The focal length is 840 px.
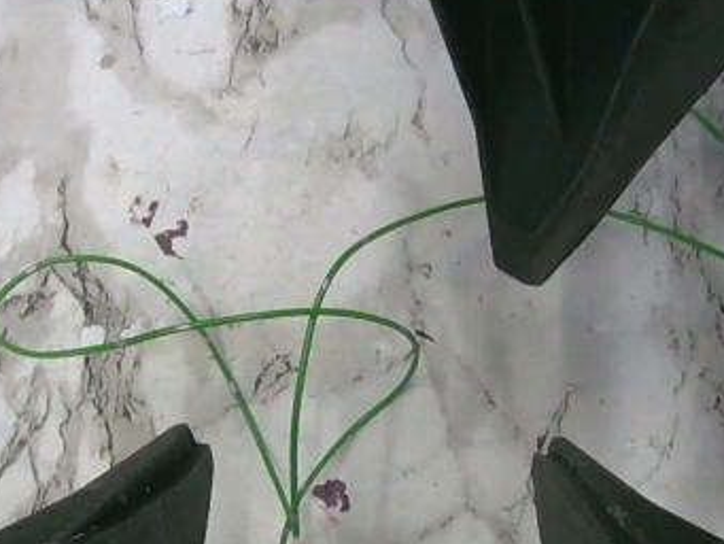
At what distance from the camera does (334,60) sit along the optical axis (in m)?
0.226

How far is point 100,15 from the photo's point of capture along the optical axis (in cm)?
24.1

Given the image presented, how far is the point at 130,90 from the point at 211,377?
82 mm

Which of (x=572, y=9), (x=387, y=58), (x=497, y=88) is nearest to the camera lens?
(x=572, y=9)

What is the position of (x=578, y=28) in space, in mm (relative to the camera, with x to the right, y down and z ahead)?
(30, -33, 117)

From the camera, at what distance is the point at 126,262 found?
226 millimetres

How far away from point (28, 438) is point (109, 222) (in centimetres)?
6.1

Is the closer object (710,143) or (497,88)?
(497,88)

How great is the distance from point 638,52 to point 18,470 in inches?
7.48

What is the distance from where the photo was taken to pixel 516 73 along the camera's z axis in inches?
5.28

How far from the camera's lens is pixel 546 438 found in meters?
0.198

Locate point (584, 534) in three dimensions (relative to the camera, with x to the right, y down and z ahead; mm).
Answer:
(29, 34, 106)

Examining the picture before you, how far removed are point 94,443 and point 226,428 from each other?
0.036 m

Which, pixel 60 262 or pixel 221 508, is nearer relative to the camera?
pixel 221 508

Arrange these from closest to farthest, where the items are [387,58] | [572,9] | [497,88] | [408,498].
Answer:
[572,9] < [497,88] < [408,498] < [387,58]

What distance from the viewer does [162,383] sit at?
217mm

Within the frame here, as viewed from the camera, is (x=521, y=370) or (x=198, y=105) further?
(x=198, y=105)

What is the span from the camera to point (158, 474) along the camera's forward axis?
0.124 m

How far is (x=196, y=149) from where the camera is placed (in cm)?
22.8

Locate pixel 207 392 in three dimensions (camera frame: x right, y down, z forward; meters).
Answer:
(-0.040, 0.031, 0.215)

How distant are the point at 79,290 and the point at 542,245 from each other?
0.451 ft

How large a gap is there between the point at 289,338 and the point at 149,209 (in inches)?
2.07

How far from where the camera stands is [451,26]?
13.7 cm
